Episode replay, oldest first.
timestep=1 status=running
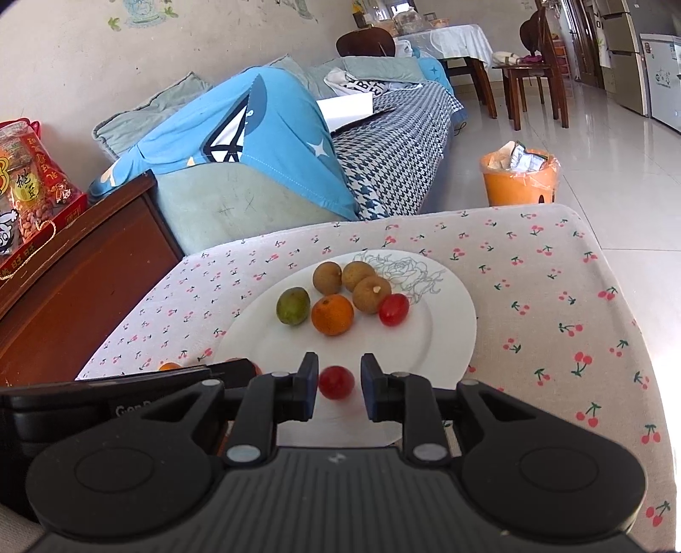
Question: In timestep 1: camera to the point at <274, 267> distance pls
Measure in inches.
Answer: 14.6

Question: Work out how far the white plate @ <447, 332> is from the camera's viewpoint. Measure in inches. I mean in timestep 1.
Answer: 7.6

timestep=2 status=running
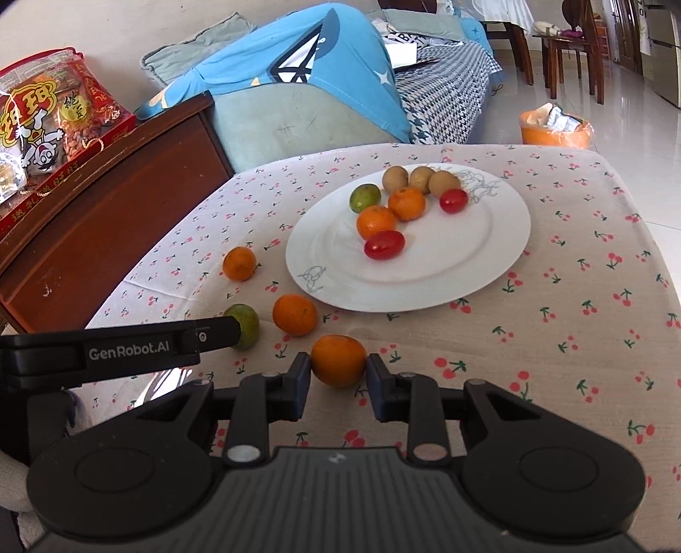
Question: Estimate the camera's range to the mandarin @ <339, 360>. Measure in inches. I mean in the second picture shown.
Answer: 5.3

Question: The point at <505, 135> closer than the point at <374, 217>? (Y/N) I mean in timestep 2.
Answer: N

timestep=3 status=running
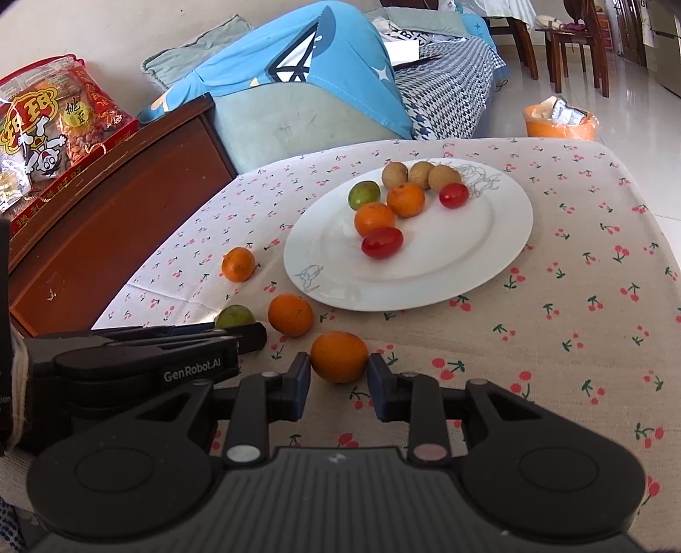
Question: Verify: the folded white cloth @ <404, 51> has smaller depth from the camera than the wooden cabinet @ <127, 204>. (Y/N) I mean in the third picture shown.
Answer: N

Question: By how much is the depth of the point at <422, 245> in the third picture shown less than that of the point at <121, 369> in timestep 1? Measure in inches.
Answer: 3.0

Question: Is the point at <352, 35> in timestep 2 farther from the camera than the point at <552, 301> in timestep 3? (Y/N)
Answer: Y

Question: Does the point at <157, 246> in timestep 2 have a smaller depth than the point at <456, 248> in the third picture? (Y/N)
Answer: N

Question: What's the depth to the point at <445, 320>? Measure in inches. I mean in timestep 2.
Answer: 7.2

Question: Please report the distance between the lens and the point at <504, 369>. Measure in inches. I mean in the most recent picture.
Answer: 5.5

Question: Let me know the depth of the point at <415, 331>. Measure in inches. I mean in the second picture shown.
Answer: 7.3

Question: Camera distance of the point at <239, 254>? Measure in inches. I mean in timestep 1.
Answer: 17.3

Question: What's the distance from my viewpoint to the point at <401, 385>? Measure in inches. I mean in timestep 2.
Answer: 3.8

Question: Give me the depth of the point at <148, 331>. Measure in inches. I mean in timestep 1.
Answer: 13.8

